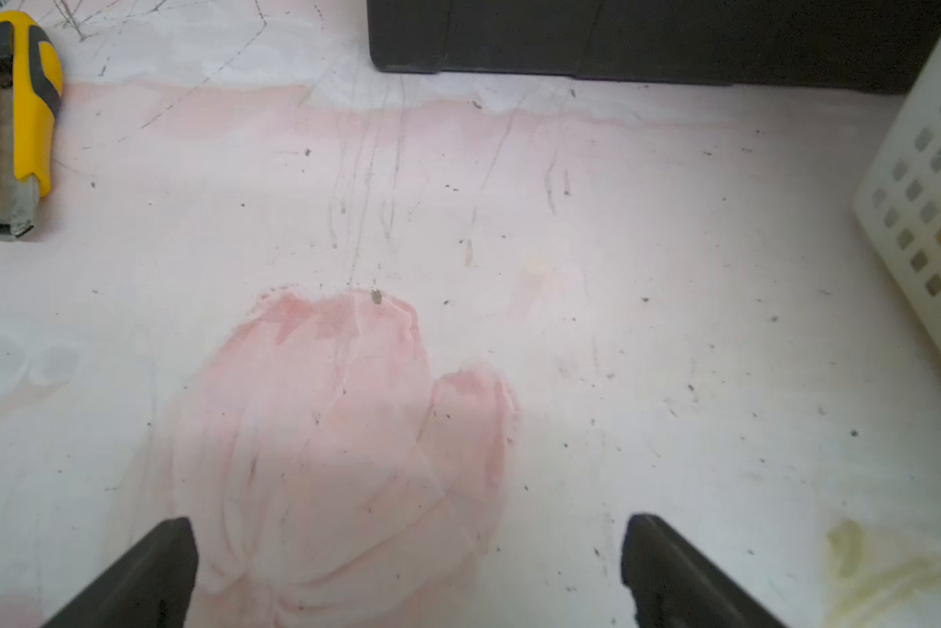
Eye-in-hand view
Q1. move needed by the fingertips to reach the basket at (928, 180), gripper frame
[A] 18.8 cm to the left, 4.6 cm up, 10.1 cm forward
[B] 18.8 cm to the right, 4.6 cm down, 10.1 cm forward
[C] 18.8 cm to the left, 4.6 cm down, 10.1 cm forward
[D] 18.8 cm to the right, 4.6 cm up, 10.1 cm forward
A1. [D]

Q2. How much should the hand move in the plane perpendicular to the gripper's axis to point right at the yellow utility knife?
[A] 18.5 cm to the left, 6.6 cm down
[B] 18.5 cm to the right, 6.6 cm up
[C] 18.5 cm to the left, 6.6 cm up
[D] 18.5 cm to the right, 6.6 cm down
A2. [C]

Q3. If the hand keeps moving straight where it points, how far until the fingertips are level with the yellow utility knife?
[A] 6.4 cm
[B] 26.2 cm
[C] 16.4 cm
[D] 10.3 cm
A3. [C]

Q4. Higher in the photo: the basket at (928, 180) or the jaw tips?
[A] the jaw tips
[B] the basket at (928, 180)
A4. [B]

